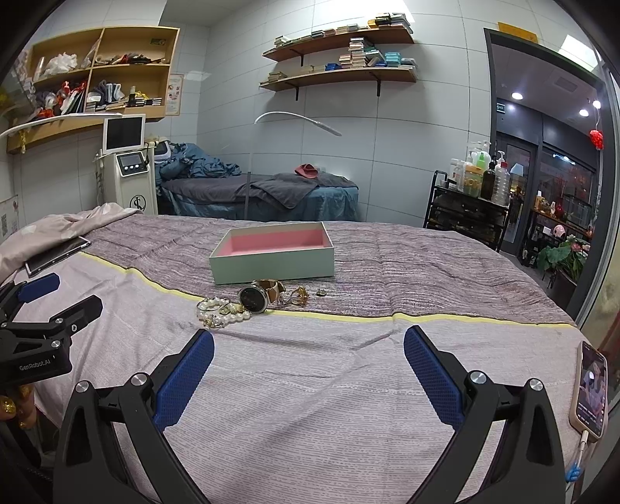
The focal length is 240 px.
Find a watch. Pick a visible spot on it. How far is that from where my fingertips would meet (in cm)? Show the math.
Where the fingertips would meet: at (311, 326), depth ≈ 12.9 cm
Watch: at (259, 294), depth ≈ 29.5 cm
Ahead = object depth - fingertip depth = 29.5 - 12.9 = 16.6 cm
Right of the fingertips ≈ -6.5 cm
Down from the fingertips ≈ 0.6 cm
Straight-line distance = √(ahead² + right² + down²) = √(16.6² + (-6.5)² + 0.6²) = 17.8 cm
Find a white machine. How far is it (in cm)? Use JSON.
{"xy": [126, 174], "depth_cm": 112.7}
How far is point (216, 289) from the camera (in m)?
0.36
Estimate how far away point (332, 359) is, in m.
0.22
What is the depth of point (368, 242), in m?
0.50
